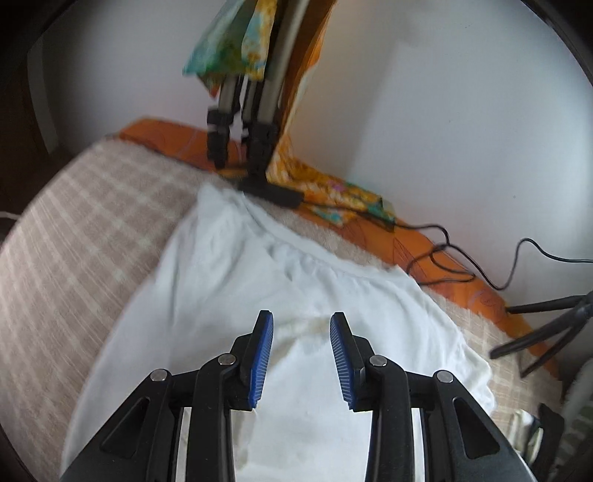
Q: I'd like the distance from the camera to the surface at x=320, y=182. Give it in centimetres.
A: Approx. 25.9 cm
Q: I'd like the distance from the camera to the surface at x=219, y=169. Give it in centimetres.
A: Approx. 24.5 cm
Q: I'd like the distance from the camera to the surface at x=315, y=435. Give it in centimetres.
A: Approx. 12.5 cm
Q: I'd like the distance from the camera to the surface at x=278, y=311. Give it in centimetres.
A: Approx. 17.3 cm
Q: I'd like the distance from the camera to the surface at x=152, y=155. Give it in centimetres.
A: Approx. 24.2 cm
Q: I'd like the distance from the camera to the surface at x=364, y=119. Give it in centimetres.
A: Approx. 20.6 cm
